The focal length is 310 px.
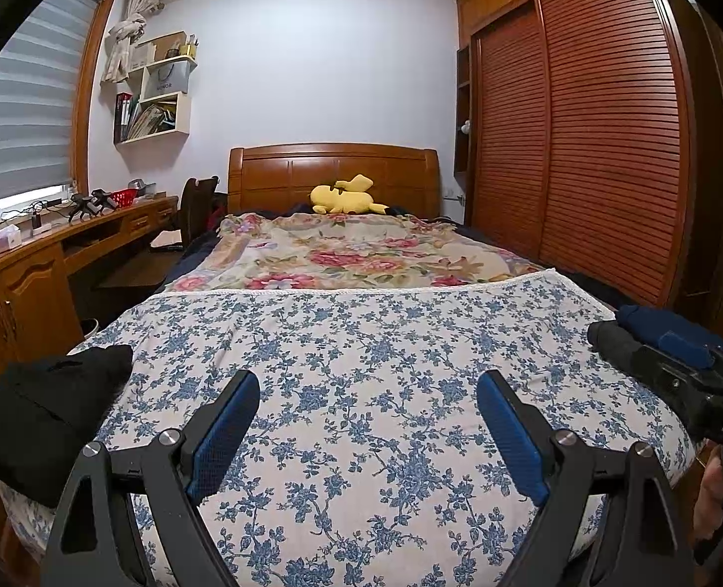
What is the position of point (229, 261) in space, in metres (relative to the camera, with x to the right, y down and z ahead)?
(-0.510, -0.125, 1.116)

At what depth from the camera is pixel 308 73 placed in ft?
5.483

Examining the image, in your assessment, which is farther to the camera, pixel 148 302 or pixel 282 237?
pixel 282 237

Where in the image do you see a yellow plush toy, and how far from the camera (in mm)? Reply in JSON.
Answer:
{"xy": [345, 196], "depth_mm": 1777}

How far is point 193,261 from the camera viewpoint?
1.115 metres

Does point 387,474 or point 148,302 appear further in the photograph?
point 148,302

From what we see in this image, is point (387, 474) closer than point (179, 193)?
Yes

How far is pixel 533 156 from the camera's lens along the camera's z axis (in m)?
1.135

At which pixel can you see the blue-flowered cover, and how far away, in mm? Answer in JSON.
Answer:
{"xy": [375, 358], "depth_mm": 572}

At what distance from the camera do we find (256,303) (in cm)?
76.5

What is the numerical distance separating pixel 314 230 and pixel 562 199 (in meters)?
1.186

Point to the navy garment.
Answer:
(669, 328)

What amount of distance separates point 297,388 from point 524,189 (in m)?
1.318

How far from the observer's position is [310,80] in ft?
5.563

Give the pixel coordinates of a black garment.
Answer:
(45, 408)

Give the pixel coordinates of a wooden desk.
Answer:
(36,258)

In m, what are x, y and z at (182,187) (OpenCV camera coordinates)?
(-1.245, -0.741, 1.798)

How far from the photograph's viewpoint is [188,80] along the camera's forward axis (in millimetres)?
1443

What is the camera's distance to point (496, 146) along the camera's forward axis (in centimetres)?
142.5

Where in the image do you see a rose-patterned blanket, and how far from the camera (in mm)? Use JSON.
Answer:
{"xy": [345, 248], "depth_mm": 1331}

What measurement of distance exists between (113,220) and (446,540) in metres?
1.693

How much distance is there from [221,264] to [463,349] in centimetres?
91.9

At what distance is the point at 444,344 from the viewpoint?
2.029 ft
